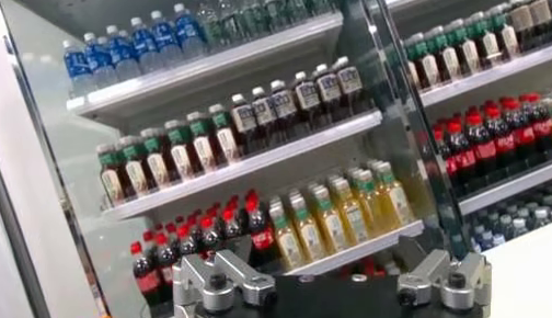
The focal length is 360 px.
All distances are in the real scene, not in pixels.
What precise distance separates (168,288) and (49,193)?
89.0 cm

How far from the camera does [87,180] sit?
1.12 m

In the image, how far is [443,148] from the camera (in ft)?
3.53

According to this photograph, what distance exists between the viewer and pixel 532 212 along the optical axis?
1.15 meters

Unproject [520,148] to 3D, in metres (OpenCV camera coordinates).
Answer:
(0.778, -0.033, 1.084)

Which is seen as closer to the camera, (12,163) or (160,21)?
(160,21)

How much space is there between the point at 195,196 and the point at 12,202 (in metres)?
0.88

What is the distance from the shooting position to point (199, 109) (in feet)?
4.49

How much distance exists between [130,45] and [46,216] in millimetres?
927

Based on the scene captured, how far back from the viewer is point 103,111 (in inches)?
45.90

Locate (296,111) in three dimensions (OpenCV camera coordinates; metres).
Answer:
(0.064, -0.147, 1.115)

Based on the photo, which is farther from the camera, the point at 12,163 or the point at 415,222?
the point at 12,163

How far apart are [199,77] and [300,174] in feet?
1.68

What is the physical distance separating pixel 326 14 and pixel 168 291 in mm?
940

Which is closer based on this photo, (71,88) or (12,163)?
(71,88)

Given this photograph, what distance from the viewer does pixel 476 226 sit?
1.21 meters

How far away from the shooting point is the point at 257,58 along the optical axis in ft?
3.83

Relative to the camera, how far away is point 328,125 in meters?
1.09

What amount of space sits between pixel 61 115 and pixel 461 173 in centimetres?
122.4

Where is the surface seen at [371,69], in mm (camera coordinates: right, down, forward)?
(280, -259, 1029)

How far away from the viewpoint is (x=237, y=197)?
1.29m
